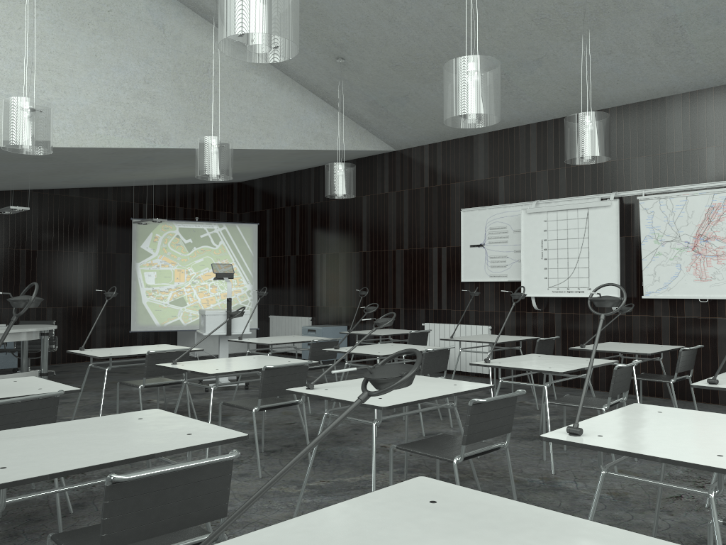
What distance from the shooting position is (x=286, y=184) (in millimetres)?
11245

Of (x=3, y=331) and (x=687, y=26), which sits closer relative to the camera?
(x=687, y=26)

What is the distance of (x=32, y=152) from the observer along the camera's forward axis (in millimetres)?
5042

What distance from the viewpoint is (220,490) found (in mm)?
1909

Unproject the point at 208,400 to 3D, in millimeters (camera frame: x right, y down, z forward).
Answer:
(-1619, 1344, 6603)

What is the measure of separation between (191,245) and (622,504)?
820 centimetres

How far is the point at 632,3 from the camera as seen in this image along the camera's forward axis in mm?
5622

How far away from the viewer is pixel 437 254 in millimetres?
8840

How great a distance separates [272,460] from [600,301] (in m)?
2.75

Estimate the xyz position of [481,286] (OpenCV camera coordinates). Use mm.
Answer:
(1565, 183, 8336)

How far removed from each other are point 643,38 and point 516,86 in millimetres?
1515

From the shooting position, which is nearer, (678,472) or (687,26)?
(678,472)

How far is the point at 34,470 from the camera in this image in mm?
1811

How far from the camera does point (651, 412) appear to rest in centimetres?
265

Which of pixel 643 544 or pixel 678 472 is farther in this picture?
pixel 678 472

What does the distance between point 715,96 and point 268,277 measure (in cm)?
760

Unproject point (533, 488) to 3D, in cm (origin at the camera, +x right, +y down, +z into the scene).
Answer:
(101, 128, 372)

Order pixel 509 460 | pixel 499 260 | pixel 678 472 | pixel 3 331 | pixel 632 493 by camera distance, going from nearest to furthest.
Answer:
pixel 509 460 → pixel 632 493 → pixel 678 472 → pixel 3 331 → pixel 499 260

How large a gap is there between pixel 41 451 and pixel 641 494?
3.16 meters

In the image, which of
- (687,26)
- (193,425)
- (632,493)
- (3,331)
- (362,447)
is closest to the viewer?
(193,425)

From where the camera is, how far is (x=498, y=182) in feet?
26.9

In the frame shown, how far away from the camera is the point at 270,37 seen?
283cm

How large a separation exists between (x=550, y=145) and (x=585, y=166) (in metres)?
0.55
